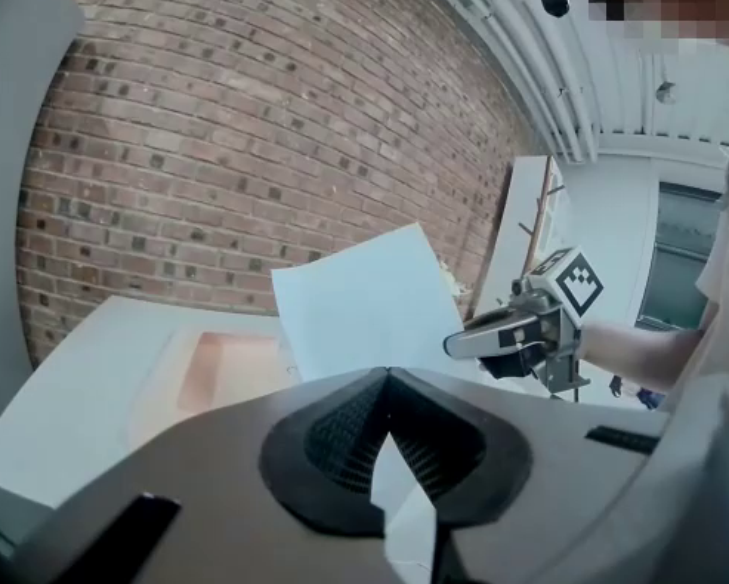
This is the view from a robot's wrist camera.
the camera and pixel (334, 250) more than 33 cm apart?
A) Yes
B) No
A
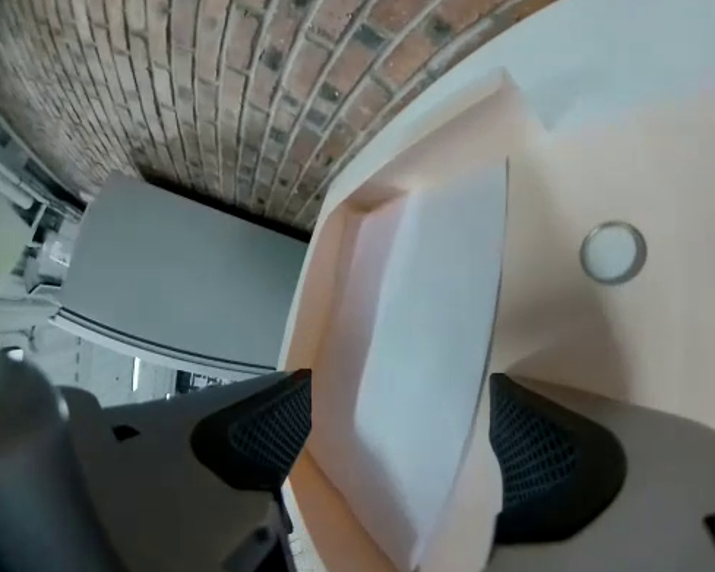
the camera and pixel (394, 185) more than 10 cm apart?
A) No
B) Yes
B
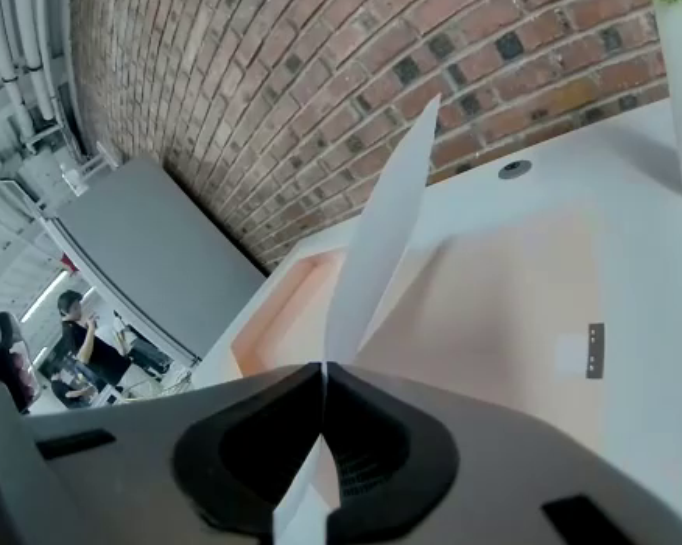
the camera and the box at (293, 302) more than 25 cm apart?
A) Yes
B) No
A
